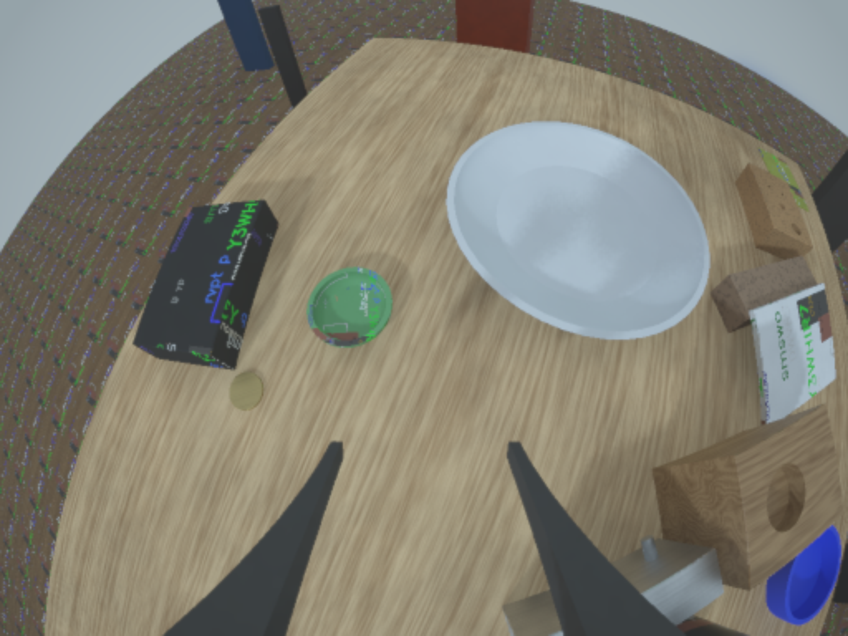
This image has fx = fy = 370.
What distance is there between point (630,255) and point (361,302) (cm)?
17.4cm

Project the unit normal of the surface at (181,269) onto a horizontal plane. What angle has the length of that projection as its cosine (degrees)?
90°

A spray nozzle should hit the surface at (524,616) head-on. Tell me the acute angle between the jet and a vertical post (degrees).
90°

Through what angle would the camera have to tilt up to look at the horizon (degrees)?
65°

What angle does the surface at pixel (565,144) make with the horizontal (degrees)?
33°

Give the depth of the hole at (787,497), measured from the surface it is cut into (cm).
1.1cm

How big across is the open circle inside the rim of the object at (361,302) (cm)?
4.3cm

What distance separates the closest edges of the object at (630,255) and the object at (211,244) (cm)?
12.2cm

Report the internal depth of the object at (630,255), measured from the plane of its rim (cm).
1.9cm

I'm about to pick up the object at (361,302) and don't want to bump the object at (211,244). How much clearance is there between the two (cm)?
4.5cm

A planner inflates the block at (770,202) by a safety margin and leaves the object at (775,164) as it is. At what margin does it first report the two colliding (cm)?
2.4cm

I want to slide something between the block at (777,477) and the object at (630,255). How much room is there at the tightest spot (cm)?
6.8cm

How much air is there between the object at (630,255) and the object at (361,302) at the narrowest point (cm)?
4.5cm

